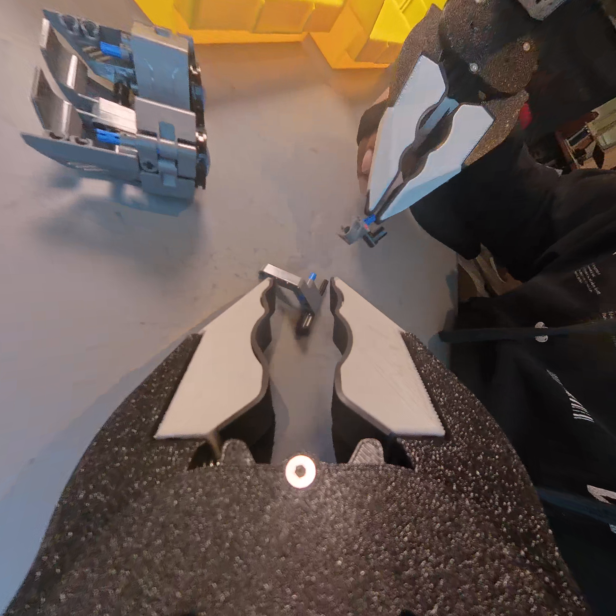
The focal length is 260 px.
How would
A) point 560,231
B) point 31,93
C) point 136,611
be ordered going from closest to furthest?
point 136,611, point 31,93, point 560,231

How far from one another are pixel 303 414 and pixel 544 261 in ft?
1.149

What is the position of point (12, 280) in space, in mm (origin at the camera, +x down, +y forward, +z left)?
(-11, 107, 122)

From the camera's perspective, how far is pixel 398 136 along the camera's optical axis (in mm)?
163

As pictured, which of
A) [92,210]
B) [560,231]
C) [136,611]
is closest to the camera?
[136,611]

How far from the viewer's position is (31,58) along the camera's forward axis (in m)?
0.134

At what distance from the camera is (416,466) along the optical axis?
57 millimetres

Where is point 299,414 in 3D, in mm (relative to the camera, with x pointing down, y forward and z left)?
(67, 163, 6)

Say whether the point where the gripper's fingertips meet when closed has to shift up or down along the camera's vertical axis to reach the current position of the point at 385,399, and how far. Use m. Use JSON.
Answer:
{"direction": "down", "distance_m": 0.040}

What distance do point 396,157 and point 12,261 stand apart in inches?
7.97

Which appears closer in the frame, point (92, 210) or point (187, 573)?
point (187, 573)

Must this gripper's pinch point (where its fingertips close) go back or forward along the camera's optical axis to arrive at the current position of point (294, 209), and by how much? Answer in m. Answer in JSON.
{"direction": "forward", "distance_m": 0.061}

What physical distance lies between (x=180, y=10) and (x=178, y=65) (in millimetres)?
77

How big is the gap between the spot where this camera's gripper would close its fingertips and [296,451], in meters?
0.101

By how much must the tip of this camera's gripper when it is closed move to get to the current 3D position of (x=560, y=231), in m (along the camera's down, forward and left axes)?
(-0.078, 0.158, -0.304)

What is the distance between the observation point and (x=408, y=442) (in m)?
0.062

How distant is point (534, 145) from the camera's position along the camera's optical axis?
2598 mm

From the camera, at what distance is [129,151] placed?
118 millimetres

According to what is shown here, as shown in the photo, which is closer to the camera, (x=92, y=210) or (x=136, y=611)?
(x=136, y=611)

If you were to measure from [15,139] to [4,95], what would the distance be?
0.024 m

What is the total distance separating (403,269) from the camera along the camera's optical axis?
0.933 feet

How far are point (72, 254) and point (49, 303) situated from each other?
0.025 metres

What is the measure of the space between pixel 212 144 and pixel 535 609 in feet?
0.788

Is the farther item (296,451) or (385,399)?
(296,451)

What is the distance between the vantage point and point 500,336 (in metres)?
0.236

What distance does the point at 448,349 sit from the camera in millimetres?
291

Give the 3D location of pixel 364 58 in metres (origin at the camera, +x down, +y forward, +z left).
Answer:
(-0.299, 0.309, -0.067)
